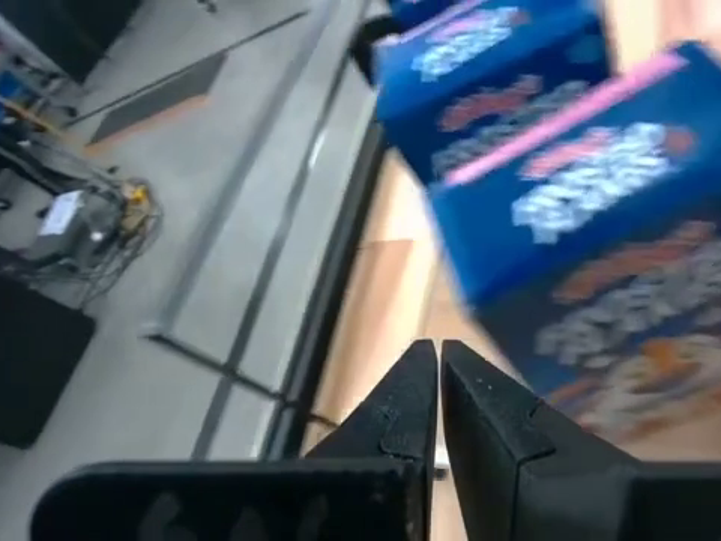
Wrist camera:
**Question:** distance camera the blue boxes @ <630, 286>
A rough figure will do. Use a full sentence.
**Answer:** The distance between the lens and the blue boxes @ <630, 286> is 0.10 m.

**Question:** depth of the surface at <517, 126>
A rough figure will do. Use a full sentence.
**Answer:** The distance between the camera and the surface at <517, 126> comes out to 0.15 m.

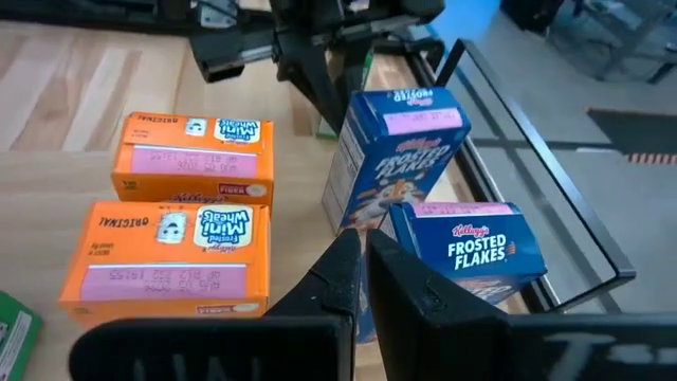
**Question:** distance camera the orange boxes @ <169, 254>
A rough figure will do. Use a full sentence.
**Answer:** The distance between the lens and the orange boxes @ <169, 254> is 0.13 m.

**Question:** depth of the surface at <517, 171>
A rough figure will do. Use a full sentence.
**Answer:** The distance between the camera and the surface at <517, 171> comes out to 1.83 m.

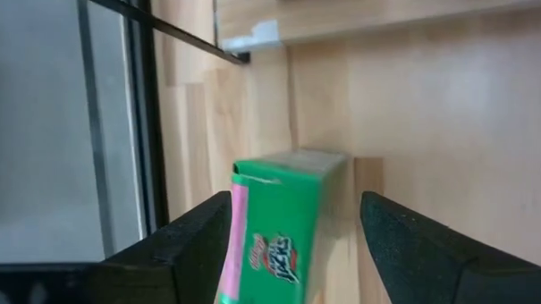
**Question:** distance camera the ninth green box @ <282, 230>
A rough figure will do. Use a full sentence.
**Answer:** The distance between the lens and the ninth green box @ <282, 230> is 0.12 m.

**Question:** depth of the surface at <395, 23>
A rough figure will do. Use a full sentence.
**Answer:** The distance between the camera and the surface at <395, 23> comes out to 0.17 m.

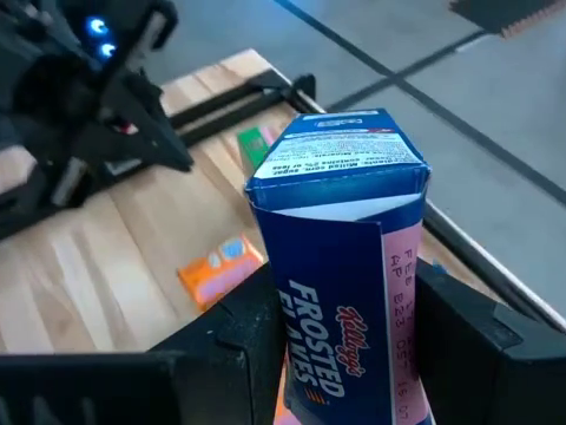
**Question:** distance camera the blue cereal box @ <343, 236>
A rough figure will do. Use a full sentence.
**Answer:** The distance between the lens and the blue cereal box @ <343, 236> is 0.07 m.

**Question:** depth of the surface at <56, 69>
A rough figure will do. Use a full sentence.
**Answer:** The distance between the camera and the surface at <56, 69> comes out to 0.28 m.

